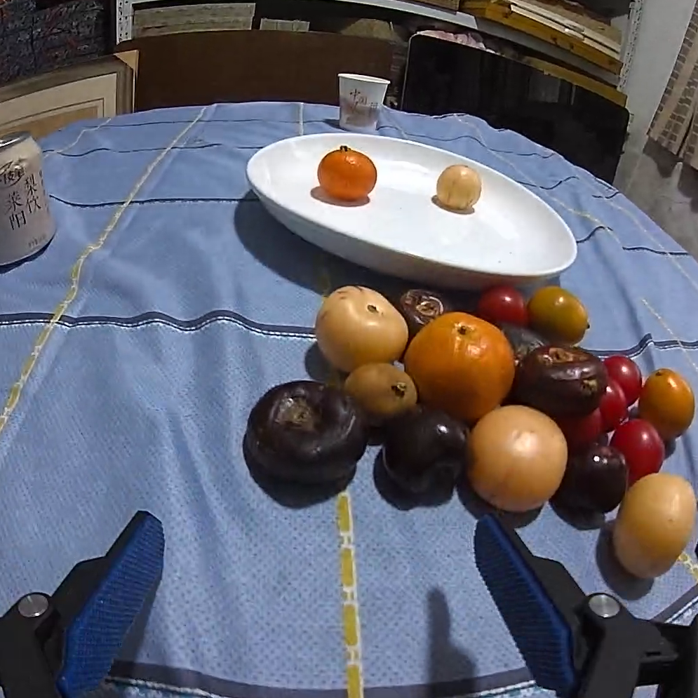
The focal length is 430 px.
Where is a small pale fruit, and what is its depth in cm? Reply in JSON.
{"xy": [458, 185], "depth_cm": 31.1}
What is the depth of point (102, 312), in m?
0.21
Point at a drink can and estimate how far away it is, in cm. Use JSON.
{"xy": [2, 179], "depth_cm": 19.4}
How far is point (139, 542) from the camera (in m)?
0.10
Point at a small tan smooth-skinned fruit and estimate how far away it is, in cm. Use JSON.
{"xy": [360, 327], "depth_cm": 17.9}
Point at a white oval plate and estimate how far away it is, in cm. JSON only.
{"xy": [513, 239], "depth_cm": 31.1}
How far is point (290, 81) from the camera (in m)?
1.09
